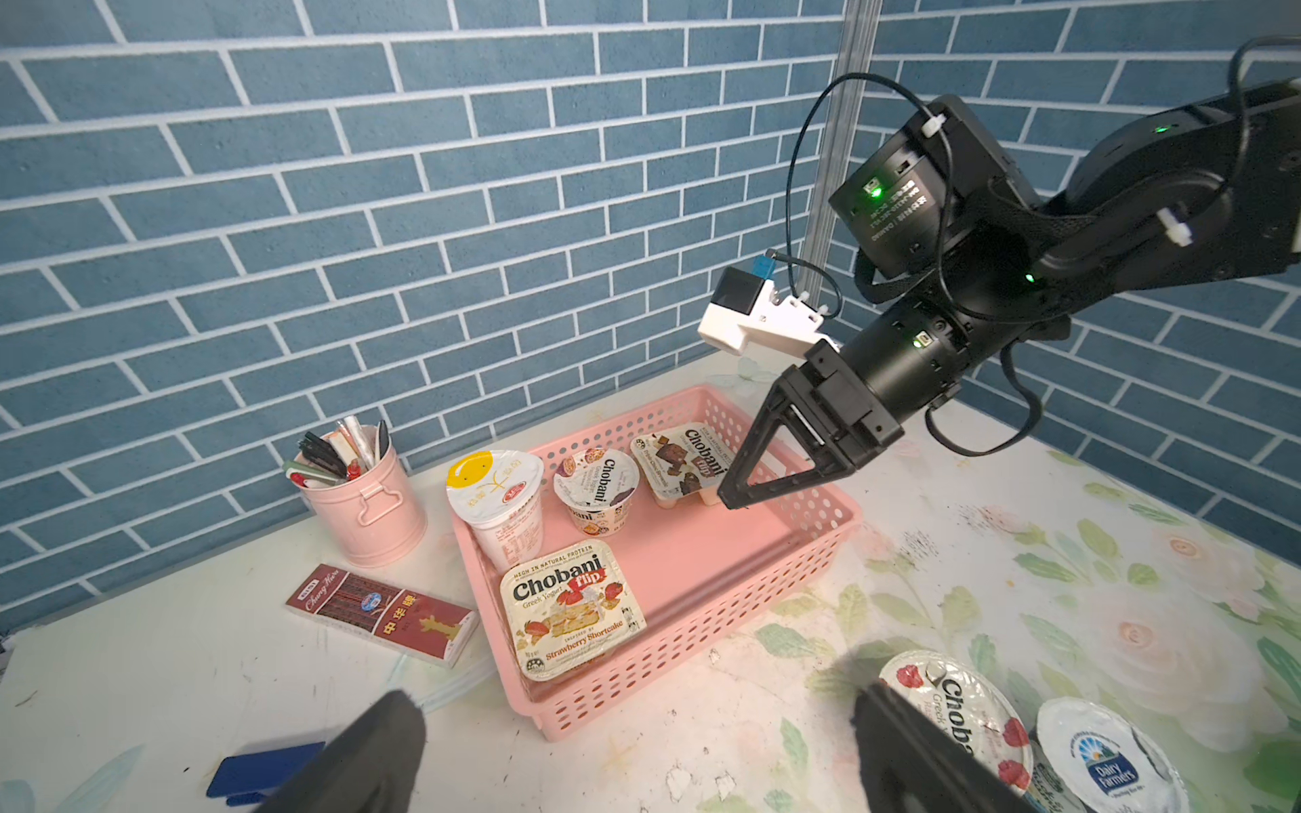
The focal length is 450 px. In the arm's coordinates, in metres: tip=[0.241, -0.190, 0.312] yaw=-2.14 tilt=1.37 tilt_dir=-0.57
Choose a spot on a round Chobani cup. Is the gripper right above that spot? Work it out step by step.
Round Chobani cup: pixel (598, 475)
Going straight down, the gripper lands: below the picture
Error right in the picture: about -0.044 m
Error up in the picture: about 0.326 m
Picture right, in the arm's axes = (cos(yaw), sin(yaw)) = (cos(-2.14), sin(-2.14)) = (-0.539, -0.842)
Picture up, in the arm's axes = (-sin(yaw), cos(yaw)) = (0.842, -0.539)
Move = error right * picture right + error up * picture up = -0.044 * (-0.539, -0.842) + 0.326 * (0.842, -0.539) = (0.298, -0.139) m
Target = tip + move = (0.241, -0.190) + (0.298, -0.139) = (0.539, -0.329) m
Length of the move = sqrt(0.298^2 + (-0.139)^2) = 0.329 m
Lined up (within 0.02 m)? 0.329 >= 0.02, so no
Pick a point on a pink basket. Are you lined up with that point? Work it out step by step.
Pink basket: pixel (711, 563)
Going straight down, the gripper lands: below the picture
Error right in the picture: about 0.076 m
Error up in the picture: about 0.252 m
Picture right, in the arm's axes = (cos(yaw), sin(yaw)) = (cos(-2.14), sin(-2.14)) = (-0.539, -0.842)
Picture up, in the arm's axes = (-sin(yaw), cos(yaw)) = (0.842, -0.539)
Move = error right * picture right + error up * picture up = 0.076 * (-0.539, -0.842) + 0.252 * (0.842, -0.539) = (0.171, -0.200) m
Target = tip + move = (0.241, -0.190) + (0.171, -0.200) = (0.412, -0.390) m
Length of the move = sqrt(0.171^2 + (-0.200)^2) = 0.263 m
Lined up (within 0.02 m)? 0.263 >= 0.02, so no
